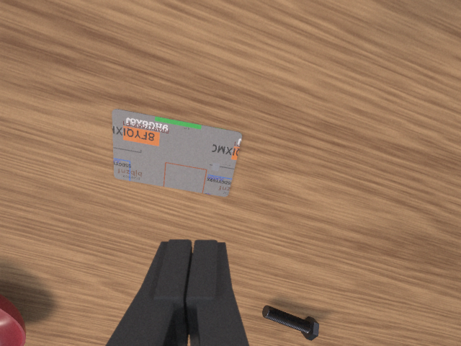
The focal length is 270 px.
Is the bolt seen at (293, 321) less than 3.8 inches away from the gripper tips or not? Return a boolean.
false
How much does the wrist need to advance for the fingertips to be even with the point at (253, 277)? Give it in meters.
0.102 meters
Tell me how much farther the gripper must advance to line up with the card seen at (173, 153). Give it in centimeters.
10.2 centimeters
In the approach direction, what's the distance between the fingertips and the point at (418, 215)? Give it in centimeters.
9.8 centimeters
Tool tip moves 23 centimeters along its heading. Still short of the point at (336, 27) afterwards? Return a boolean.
false
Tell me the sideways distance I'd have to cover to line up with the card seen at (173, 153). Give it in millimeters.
left 25 millimeters
